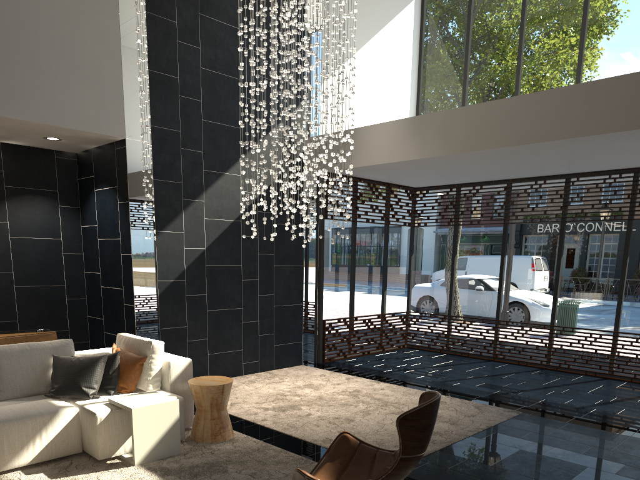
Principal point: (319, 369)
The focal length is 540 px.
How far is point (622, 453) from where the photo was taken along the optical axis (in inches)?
182

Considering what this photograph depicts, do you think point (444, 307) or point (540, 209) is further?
point (444, 307)

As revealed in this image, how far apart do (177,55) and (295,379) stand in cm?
400

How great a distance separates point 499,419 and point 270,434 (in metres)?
2.36

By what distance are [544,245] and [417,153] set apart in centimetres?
265

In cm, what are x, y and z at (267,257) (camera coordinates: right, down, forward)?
(-72, -152, 731)

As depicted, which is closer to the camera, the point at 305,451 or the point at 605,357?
the point at 305,451

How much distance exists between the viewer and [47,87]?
5.11 m

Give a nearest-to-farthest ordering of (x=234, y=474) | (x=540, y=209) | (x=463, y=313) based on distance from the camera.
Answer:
(x=234, y=474) < (x=540, y=209) < (x=463, y=313)

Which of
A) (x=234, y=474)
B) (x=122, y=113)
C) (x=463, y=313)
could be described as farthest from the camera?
(x=463, y=313)

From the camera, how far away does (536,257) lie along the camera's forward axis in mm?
8059

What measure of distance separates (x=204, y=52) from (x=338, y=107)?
1676 millimetres

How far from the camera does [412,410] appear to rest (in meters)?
2.62

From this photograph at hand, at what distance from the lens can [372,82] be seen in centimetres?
825

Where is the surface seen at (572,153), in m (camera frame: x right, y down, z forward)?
(2.86, -2.45, 6.11)

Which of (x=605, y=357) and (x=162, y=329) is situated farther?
(x=605, y=357)

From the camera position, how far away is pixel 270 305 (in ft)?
24.6

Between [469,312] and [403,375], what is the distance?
7.14ft

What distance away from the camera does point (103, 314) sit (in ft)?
21.8

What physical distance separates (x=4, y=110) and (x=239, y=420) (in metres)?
3.55

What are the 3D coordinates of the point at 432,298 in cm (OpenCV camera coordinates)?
(196, -124, 942)

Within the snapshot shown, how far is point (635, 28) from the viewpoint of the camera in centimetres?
681

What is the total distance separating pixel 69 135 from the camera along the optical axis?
560 cm
